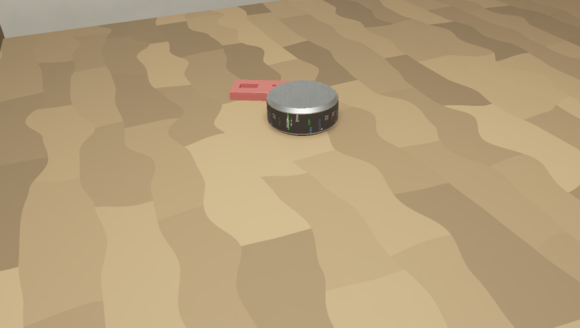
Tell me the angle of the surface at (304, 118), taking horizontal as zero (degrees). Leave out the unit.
90
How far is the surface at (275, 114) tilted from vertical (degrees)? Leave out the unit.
0
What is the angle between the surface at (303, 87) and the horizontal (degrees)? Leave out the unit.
0
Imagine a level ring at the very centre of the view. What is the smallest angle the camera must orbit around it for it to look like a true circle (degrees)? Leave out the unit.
57
